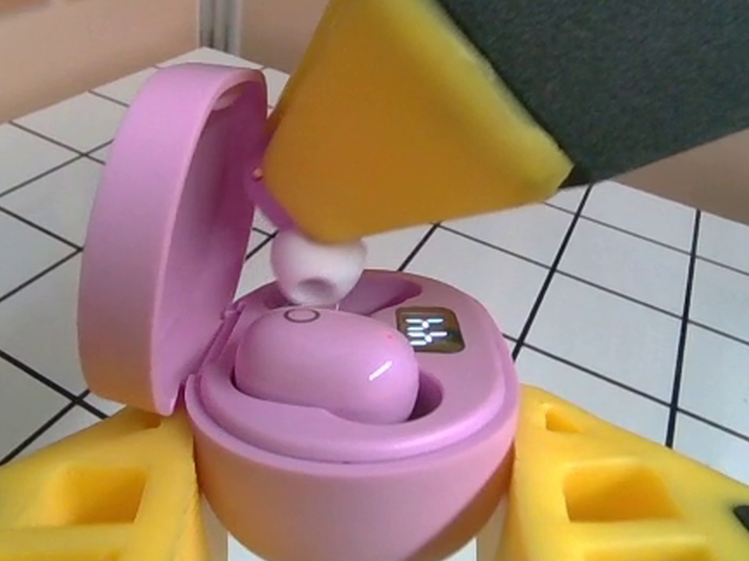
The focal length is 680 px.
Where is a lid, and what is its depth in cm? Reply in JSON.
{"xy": [169, 226], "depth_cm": 6.3}
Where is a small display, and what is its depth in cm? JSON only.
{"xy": [430, 327], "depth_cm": 9.0}
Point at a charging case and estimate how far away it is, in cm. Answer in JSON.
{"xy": [330, 497], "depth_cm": 6.5}
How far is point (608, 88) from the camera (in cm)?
7.3
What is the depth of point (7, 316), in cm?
42.7
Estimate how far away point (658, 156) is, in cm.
7.5
